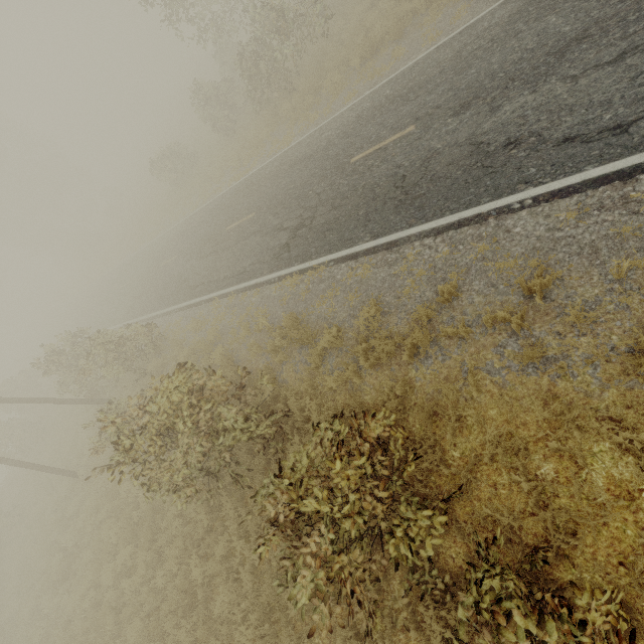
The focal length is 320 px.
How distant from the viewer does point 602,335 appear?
4.75m

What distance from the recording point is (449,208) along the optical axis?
7305 mm

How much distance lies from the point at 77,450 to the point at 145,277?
35.6 ft

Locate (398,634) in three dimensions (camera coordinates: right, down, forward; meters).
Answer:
(1.20, 4.88, 5.03)

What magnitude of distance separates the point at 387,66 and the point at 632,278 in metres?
11.8

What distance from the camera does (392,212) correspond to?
8.42 meters

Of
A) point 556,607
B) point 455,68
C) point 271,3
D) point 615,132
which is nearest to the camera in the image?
point 556,607

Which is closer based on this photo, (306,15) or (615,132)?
(615,132)

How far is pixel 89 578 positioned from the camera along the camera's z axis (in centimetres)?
1063

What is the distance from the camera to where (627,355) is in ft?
14.7

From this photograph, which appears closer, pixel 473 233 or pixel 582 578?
pixel 582 578

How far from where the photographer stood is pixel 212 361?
1103 centimetres

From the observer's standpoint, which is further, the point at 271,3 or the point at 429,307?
the point at 271,3

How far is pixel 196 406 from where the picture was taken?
270 inches

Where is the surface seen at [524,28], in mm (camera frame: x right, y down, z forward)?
(4978, -7202, 7906)

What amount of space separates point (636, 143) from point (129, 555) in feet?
52.7

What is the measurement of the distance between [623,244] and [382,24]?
46.2ft

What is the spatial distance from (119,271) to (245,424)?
27.3 meters

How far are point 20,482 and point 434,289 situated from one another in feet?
94.0

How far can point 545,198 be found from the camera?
603cm

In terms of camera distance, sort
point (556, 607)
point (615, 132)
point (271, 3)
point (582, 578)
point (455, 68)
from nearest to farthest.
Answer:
1. point (556, 607)
2. point (582, 578)
3. point (615, 132)
4. point (455, 68)
5. point (271, 3)

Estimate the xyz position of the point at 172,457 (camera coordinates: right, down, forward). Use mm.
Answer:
(-3100, 2808, 6680)

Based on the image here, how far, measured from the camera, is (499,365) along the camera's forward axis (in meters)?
5.51
